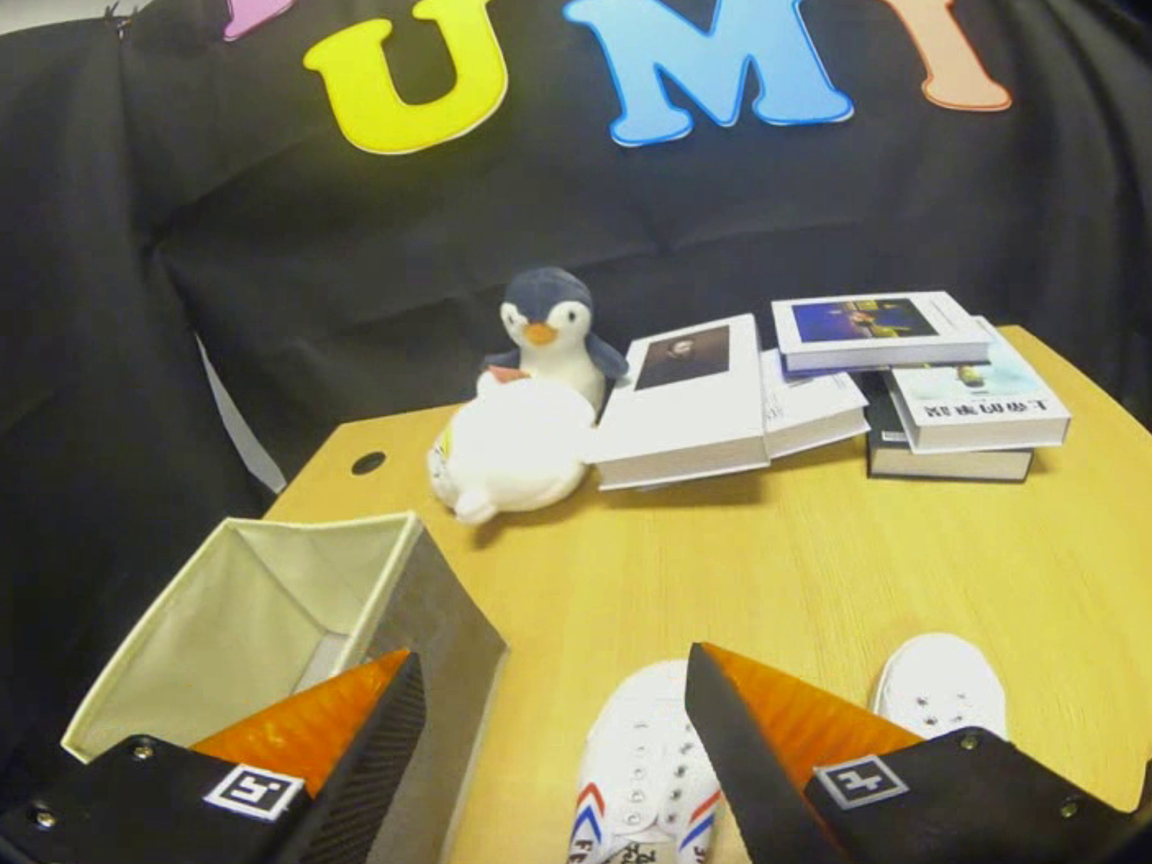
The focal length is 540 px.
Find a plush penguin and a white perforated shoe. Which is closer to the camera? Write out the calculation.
Plush penguin: pixel (548, 307), depth ~ 56.3 cm
White perforated shoe: pixel (941, 692), depth ~ 21.0 cm
Compare the depths: 21.0 < 56.3
Closer: white perforated shoe
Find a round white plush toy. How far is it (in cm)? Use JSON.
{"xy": [512, 446], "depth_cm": 51.4}
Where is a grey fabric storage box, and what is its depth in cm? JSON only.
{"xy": [294, 602], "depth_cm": 43.3}
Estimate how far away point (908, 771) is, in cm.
6.0
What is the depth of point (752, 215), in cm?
66.1
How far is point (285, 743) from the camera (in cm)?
8.5
